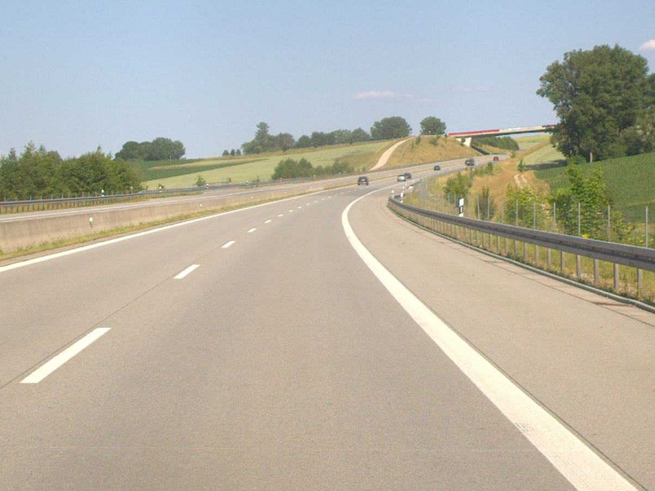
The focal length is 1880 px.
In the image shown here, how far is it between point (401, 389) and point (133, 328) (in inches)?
258

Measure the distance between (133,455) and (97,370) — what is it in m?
5.06

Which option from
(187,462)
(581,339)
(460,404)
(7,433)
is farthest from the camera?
(581,339)

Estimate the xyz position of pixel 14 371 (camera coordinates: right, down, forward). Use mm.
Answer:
(-2616, 1049, 15667)

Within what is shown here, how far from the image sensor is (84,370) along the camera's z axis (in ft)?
51.9

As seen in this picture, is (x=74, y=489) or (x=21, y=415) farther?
(x=21, y=415)

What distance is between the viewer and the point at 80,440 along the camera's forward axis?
11441 millimetres

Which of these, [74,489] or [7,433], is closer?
[74,489]

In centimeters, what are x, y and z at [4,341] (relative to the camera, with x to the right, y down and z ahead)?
(-321, 95, 1864)

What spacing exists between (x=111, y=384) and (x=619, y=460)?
510cm

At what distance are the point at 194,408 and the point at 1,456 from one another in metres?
2.62

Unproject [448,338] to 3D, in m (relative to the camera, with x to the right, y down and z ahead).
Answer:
(1.27, 0.96, 19.69)

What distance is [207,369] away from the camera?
1607 centimetres

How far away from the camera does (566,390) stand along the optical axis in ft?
48.2

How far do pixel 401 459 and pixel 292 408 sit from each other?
2.54 metres

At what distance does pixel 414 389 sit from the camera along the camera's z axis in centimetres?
1465

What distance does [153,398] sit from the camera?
13.7 metres

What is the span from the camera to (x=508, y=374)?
1576cm

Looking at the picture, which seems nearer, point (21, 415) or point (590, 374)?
point (21, 415)

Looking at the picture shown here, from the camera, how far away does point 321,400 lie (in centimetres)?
1375

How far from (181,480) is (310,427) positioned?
2.29m

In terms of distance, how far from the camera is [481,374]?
1575 centimetres

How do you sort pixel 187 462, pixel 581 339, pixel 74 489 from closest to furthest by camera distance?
pixel 74 489
pixel 187 462
pixel 581 339
